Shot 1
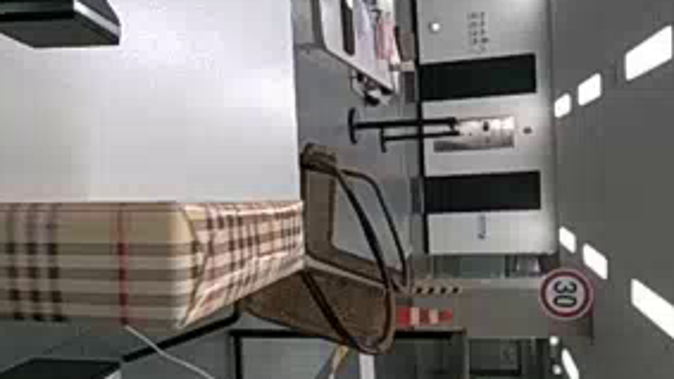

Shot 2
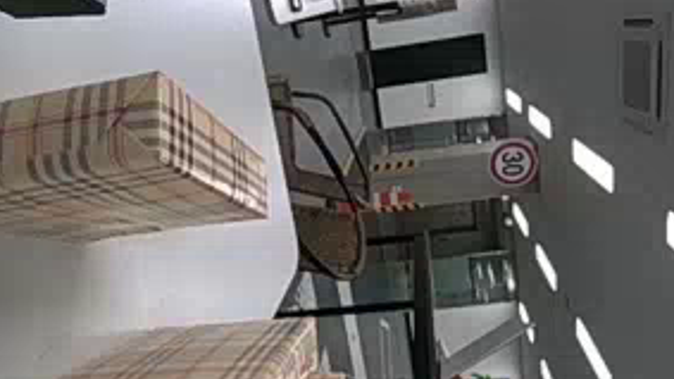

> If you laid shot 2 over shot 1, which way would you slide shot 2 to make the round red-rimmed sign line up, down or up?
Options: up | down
down
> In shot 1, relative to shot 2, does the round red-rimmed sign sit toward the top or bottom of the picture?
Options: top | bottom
bottom
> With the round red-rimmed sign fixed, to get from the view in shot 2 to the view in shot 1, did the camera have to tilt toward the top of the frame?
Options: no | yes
yes
